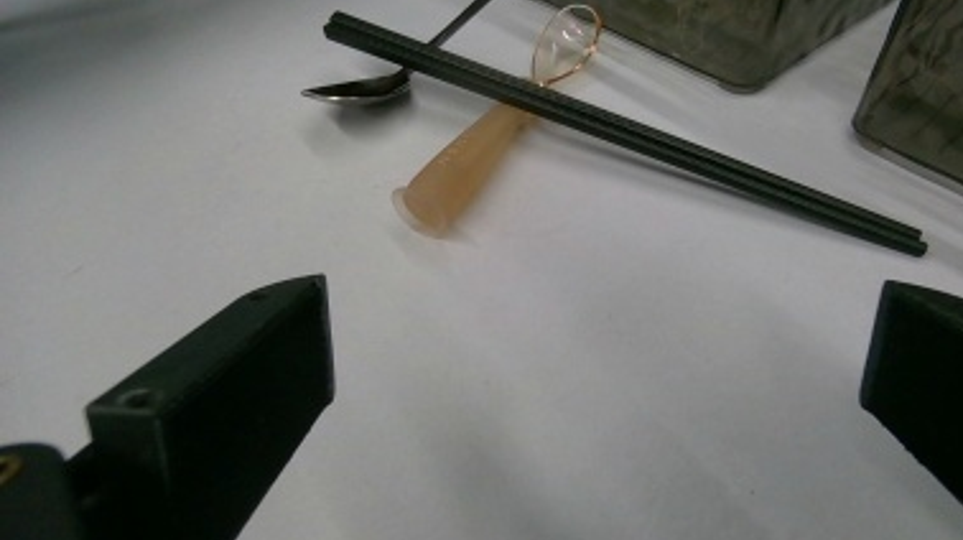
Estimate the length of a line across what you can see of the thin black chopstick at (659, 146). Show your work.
Physical size ≈ 23.1 cm
Edge pixels: (329, 22), (925, 246)
Size in pixels = √((925 − 329)² + (246 − 22)²) = 637 px
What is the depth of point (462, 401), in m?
0.146
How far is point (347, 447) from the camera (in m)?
0.141
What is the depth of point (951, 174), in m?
0.173
